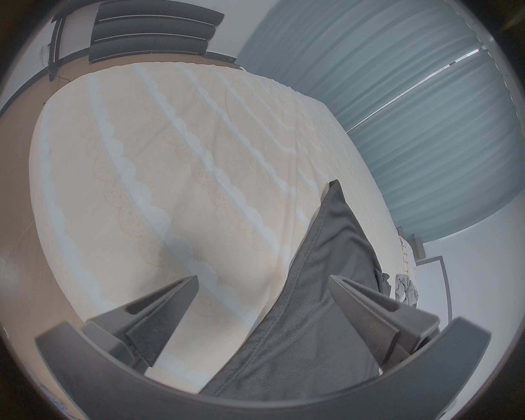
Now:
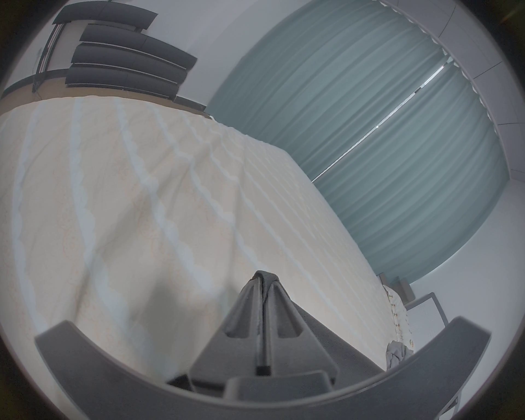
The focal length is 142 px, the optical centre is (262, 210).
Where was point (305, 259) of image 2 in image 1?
[349, 181]
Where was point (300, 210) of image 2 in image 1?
[343, 154]
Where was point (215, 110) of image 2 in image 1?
[245, 61]
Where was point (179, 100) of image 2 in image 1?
[209, 55]
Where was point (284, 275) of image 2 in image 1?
[342, 183]
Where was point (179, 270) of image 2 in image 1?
[313, 166]
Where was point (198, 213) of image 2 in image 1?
[308, 145]
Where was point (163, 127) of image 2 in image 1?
[268, 93]
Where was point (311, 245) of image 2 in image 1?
[351, 176]
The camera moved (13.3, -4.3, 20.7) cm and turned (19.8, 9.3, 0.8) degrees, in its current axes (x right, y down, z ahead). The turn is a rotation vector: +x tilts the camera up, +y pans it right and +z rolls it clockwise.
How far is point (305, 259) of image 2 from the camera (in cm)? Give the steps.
Match in image 1: (349, 181)
Lens distortion: too large to triangulate
Depth by eye ≈ 27.4 cm
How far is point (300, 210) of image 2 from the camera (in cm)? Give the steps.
Match in image 1: (343, 154)
Lens distortion: too large to triangulate
Depth by eye ≈ 43.2 cm
